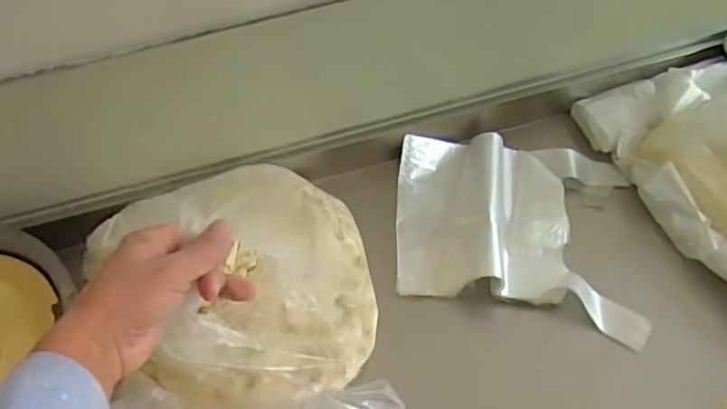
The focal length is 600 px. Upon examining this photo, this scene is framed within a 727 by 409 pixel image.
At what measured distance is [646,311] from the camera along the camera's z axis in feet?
2.247

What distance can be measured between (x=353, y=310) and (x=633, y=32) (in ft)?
1.580

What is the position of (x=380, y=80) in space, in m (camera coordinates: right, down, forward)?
(0.024, -0.176, 0.854)

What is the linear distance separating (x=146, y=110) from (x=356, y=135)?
0.991 feet

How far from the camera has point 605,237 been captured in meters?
0.710

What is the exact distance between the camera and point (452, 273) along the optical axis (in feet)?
2.056

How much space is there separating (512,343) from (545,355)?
0.119 ft

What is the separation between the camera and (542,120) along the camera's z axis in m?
0.789

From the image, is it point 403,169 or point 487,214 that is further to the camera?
point 403,169

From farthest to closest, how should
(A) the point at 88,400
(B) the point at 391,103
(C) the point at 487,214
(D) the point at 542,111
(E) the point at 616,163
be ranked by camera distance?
(B) the point at 391,103 → (D) the point at 542,111 → (E) the point at 616,163 → (C) the point at 487,214 → (A) the point at 88,400

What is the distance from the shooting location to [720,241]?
2.019 ft

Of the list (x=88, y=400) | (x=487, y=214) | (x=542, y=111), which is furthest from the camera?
(x=542, y=111)

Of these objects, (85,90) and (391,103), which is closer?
(85,90)

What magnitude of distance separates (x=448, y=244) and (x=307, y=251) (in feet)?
0.500

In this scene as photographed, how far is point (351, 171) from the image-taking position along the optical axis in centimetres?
73.9

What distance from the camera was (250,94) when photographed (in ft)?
2.729

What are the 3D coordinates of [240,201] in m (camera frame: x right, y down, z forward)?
(-0.121, -0.003, 0.593)

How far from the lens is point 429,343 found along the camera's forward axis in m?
0.666

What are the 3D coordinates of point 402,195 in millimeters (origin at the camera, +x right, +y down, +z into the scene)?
(46, -10, 700)

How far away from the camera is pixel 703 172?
0.626 m

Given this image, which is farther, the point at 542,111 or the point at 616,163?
the point at 542,111

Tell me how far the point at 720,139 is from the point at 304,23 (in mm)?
519

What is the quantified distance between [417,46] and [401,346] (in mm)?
411
